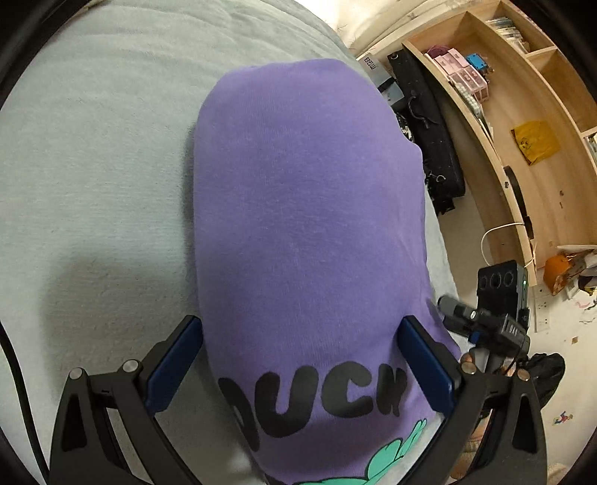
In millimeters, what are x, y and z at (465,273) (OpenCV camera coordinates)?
(825, 105, 902)

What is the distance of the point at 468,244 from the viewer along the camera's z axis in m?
0.880

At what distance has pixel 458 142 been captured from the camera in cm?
75.8

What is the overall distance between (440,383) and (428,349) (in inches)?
0.74

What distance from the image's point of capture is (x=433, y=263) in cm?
35.7

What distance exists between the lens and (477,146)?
2.225 feet

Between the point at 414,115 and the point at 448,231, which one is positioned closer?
the point at 414,115

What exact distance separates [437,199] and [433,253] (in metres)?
0.580

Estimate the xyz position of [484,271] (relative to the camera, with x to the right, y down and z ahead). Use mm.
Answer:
(267, 27, 246)

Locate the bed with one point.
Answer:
[93, 149]

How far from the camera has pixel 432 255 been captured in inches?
14.47

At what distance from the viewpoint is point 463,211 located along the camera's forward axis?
0.874 m

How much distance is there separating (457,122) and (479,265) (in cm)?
67.3

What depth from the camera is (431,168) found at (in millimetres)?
751

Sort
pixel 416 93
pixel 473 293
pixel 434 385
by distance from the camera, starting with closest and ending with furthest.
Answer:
1. pixel 434 385
2. pixel 416 93
3. pixel 473 293

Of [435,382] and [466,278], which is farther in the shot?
[466,278]

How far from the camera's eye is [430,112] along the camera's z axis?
674mm

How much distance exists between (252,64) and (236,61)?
24 millimetres

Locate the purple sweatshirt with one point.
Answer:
[310, 209]
